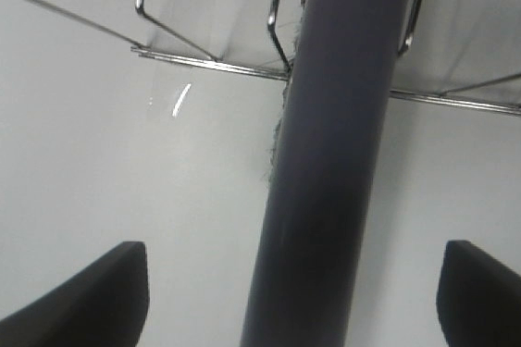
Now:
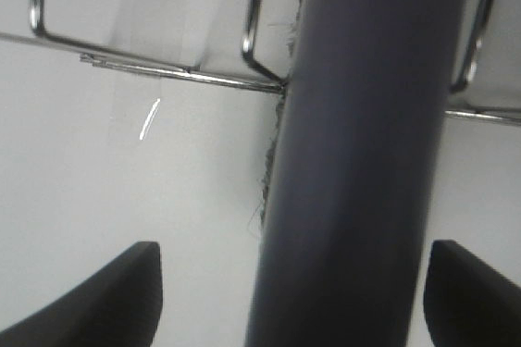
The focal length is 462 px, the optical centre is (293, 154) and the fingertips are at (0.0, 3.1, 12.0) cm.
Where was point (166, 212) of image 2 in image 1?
[191, 178]
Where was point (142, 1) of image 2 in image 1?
[181, 3]
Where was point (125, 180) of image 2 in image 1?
[159, 151]
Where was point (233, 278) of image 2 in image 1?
[244, 233]
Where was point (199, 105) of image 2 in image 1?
[221, 90]
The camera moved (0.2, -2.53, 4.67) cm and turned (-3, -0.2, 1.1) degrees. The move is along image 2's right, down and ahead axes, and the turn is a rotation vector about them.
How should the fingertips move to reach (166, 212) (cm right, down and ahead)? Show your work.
Same point in image 1: (191, 178)
Lens distortion: small
Corrected for the turn = (191, 178) rotated by (3, 0.2, -1.1) degrees = (193, 156)
Parallax in y = 156 - 212 = -56 px
Pixels from centre = 156 - 154 = 2 px
Depth = (focal length * move down - pixels from centre * move ahead) / parallax = (462 * (-2.53) - 2 * 4.67) / (-56) = (-1168.86 - 9.34) / (-56) = -1178.2 / (-56) = 21.0 cm
Right of the camera = (x - centre x) * depth / focal length = (166 - 293) * 21.0 / 462 = -5.8 cm
Down from the camera = (y - centre y) * depth / focal length = (212 - 154) * 21.0 / 462 = 2.6 cm
Offset = (right, down, depth) - fingertips = (-5.8, 2.6, 21.0) - (0.0, 3.1, 12.0) = (-5.8, -0.5, 9.0) cm
Would closing now pinch that exact spot? no
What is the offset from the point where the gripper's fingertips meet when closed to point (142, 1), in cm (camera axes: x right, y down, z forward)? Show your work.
Same point in image 1: (181, 3)
Lens distortion: small
Corrected for the turn = (181, 3) rotated by (3, 0.2, -1.1) degrees = (177, -22)
Parallax in x = 177 - 142 = 35 px
Pixels from centre = 177 - 293 = -116 px
Depth = (focal length * move right - pixels from centre * move ahead) / parallax = (462 * 0.2 - (-116) * 4.67) / 35 = (92.4 - (-541.72)) / 35 = 634.12 / 35 = 18.1 cm
Right of the camera = (x - centre x) * depth / focal length = (142 - 293) * 18.1 / 462 = -5.9 cm
Down from the camera = (y - centre y) * depth / focal length = (1 - 154) * 18.1 / 462 = -6.0 cm
Offset = (right, down, depth) - fingertips = (-5.9, -6.0, 18.1) - (0.0, 3.1, 12.0) = (-5.9, -9.1, 6.1) cm
Would closing now pinch that exact spot? no
